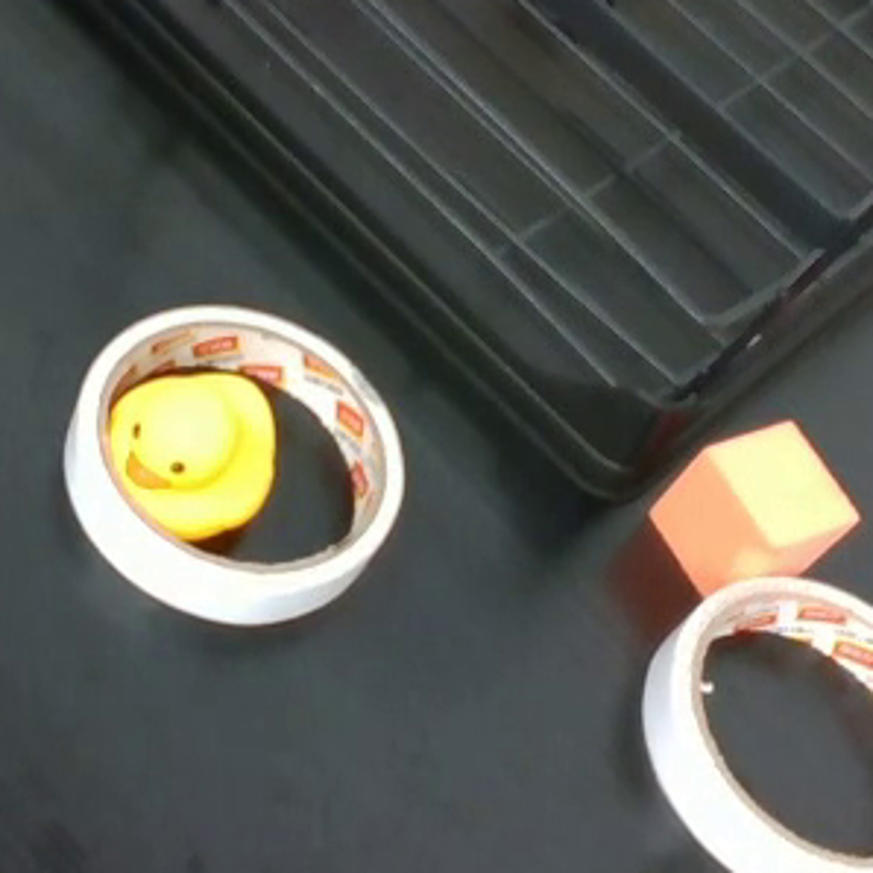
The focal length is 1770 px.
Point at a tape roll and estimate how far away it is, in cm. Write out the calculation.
Location: (282, 355)
Edges: (82, 390), (381, 539)
Size in the image = √((381 − 82)² + (539 − 390)²) = 334 px
Physical size ≈ 8.9 cm
Depth = focal length × physical size ÷ size in the image = 1770 × 8.9 ÷ 334 = 47.2 cm
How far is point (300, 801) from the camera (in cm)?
45.0
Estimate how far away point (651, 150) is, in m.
0.609
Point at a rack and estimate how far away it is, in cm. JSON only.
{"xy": [619, 121], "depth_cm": 61.4}
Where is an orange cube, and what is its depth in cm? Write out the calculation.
Location: (757, 505)
Edges: (680, 561), (822, 462)
Size in the image = √((822 − 680)² + (561 − 462)²) = 173 px
Physical size ≈ 5.0 cm
Depth = focal length × physical size ÷ size in the image = 1770 × 5.0 ÷ 173 = 51.2 cm
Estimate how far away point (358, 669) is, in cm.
47.7
